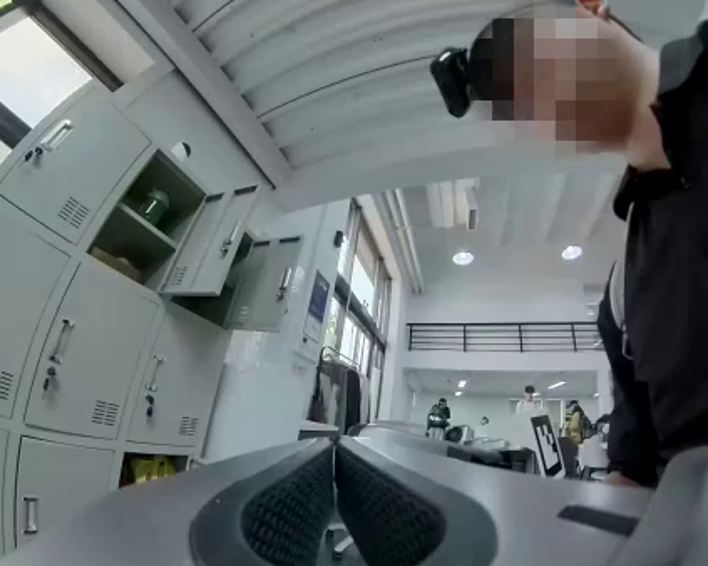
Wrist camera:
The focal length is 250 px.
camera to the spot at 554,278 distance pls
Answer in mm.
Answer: 5358 mm
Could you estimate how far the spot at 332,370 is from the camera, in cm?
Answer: 235.1 cm
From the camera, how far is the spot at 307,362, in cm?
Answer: 216.9 cm
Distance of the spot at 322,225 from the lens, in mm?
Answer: 2760 mm
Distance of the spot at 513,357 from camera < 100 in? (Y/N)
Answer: N
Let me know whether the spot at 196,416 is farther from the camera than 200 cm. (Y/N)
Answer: N
